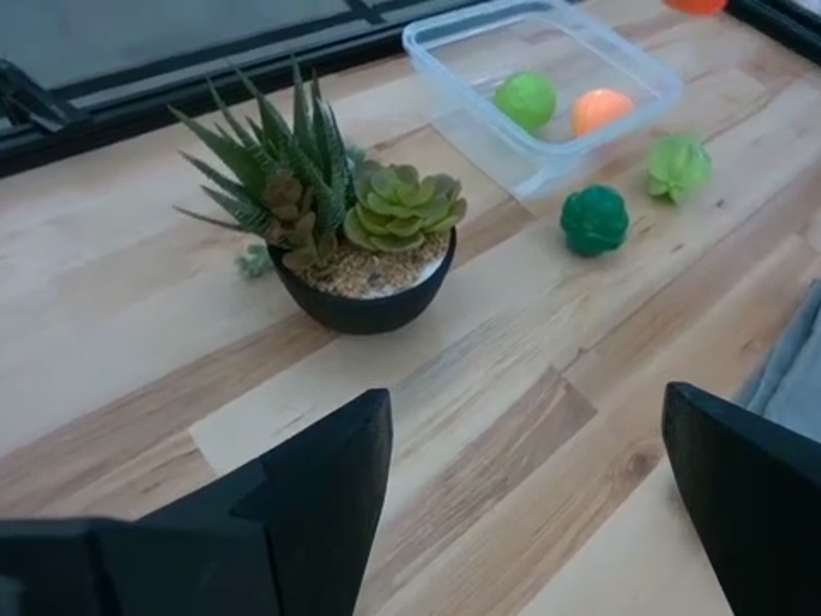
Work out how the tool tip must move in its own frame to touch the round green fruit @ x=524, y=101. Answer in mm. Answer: Go 28mm right, 64mm up and 369mm forward.
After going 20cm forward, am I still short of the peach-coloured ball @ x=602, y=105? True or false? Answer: True.
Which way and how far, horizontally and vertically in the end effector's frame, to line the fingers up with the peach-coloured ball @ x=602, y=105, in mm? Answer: Move the gripper 89mm right and 61mm up.
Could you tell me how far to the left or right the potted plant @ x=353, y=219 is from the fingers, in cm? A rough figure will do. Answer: For the potted plant @ x=353, y=219: 7cm left.
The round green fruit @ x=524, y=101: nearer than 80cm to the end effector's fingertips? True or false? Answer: True.
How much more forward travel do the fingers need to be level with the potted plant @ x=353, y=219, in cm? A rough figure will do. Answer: Estimated 19cm.
